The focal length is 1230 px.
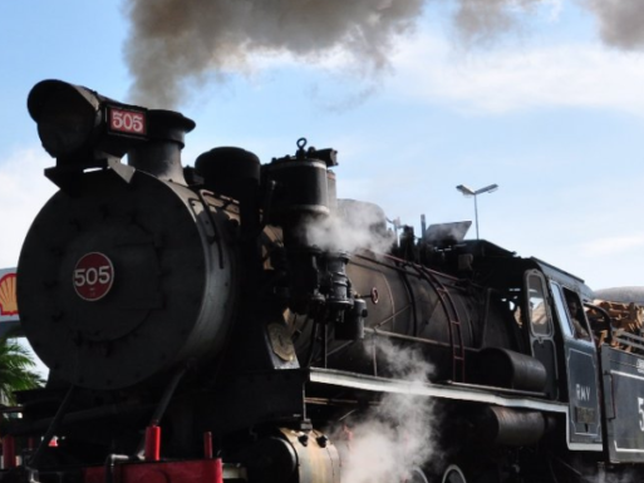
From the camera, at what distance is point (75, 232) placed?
9.56 meters

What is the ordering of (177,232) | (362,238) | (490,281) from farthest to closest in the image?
(490,281) > (362,238) > (177,232)

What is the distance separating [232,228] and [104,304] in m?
1.13

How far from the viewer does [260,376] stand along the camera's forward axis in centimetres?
909

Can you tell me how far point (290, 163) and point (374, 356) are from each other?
2.18 meters

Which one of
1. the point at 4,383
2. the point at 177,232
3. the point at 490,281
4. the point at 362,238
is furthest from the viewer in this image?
the point at 4,383

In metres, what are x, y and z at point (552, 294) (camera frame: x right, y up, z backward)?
(2.71, -0.62, -14.52)

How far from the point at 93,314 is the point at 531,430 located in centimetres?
549

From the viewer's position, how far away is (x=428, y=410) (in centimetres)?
1124

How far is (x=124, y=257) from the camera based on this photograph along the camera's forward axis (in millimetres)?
9200

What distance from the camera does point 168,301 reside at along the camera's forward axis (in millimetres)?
8923

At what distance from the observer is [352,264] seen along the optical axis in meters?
10.2

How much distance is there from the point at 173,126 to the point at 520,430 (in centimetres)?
511

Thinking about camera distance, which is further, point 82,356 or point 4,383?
point 4,383

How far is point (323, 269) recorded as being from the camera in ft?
29.9

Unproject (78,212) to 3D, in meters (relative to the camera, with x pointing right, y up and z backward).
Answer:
(-1.90, 0.22, -9.56)

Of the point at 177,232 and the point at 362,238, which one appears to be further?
the point at 362,238

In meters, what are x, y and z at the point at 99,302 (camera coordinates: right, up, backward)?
(-1.68, -0.47, -9.28)

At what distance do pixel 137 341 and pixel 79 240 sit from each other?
1.02m

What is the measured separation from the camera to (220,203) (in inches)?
376

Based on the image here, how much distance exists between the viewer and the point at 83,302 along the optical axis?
9.38 metres

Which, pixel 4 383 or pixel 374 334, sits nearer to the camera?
pixel 374 334

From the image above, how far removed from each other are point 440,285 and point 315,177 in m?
3.56
